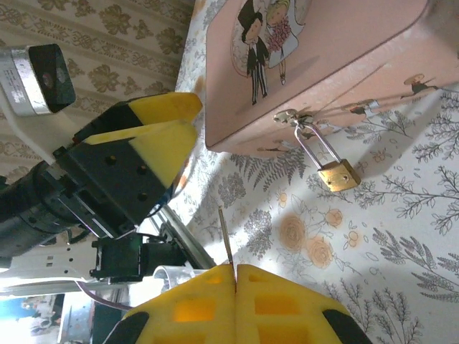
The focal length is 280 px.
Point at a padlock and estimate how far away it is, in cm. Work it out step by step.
Pixel: (338, 175)
Edges: (297, 120), (348, 188)
Apparent size = √((348 - 297)² + (188 - 120)²) = 85 px
Real size ≈ 7.6 cm
Distance from the camera = focal length × real size / apparent size = 280 × 7.6 / 85 = 25.0 cm
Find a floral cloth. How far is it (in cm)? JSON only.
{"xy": [374, 245], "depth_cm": 23.2}
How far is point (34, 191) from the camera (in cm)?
20.6
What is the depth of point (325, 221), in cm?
27.6
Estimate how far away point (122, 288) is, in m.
0.861
